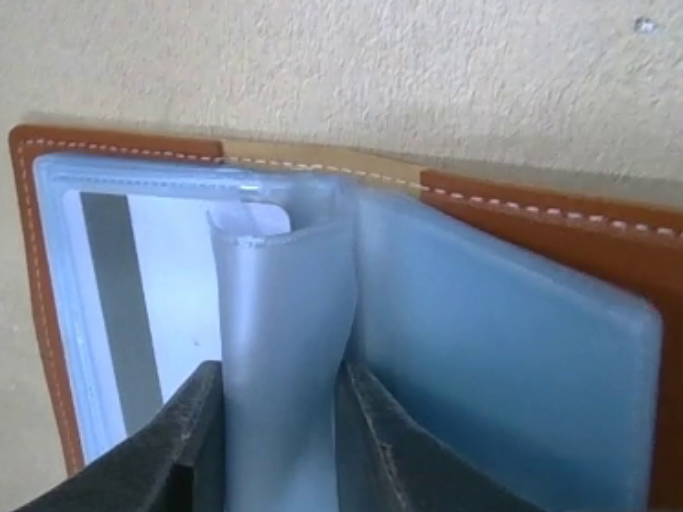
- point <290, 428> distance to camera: 13.4 cm.
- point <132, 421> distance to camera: 17.7 cm.
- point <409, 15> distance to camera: 12.8 cm.
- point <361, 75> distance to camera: 13.5 cm.
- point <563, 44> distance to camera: 11.9 cm.
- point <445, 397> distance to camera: 12.5 cm.
